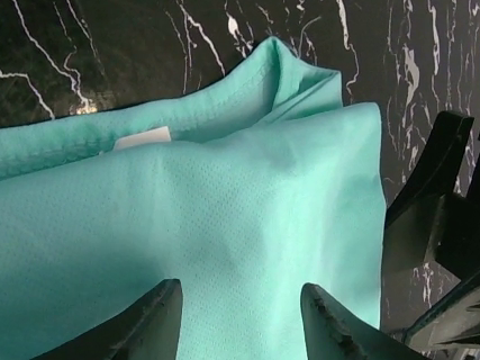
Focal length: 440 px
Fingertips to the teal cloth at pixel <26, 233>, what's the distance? About 69mm straight-line.
